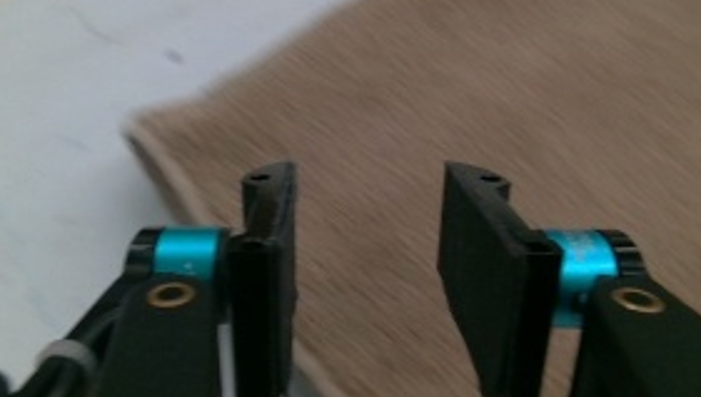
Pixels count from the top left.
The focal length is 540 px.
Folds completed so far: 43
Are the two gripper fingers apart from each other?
Yes, there is an open gap between the two fingers.
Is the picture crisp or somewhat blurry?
The picture is somewhat blurry, especially in the background.
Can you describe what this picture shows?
Two black gripper fingers with shiny blue parts are held open above a brown cloth lying on a pale surface.
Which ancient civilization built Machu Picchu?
Machu Picchu was built by the Inca.
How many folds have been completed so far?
43 folds
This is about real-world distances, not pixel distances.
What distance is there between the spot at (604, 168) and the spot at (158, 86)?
They're about 17.9 cm apart.
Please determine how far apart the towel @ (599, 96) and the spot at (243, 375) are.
19.8 cm or so.
